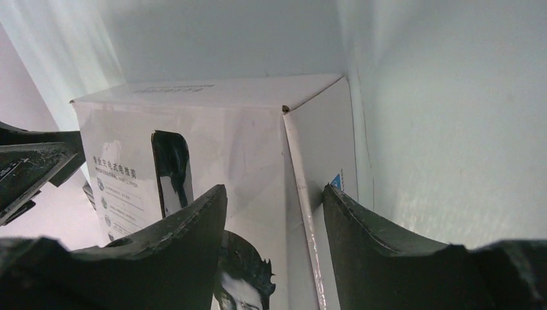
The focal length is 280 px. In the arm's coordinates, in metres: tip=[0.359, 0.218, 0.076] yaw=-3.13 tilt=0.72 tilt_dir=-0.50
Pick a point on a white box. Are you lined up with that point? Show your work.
White box: at (230, 122)
Where the gripper would land if lowered straight down: (274, 188)
Offset right in the image ~ -0.023 m
Offset up in the image ~ 0.034 m
Image right, in the arm's axes = (cos(yaw), sin(yaw)) = (cos(-3.13), sin(-3.13)) = (-1.000, -0.012)
Image up, in the arm's axes = (-sin(yaw), cos(yaw)) = (0.012, -1.000)
Move = offset right * image right + offset up * image up = -0.023 * (-1.000, -0.012) + 0.034 * (0.012, -1.000) = (0.023, -0.034) m
Target = tip + move = (0.359, 0.218) + (0.023, -0.034) = (0.382, 0.184) m
Distance to move = sqrt(0.023**2 + (-0.034)**2) = 0.041 m
Lined up (within 0.02 m)? 0.041 >= 0.02, so no
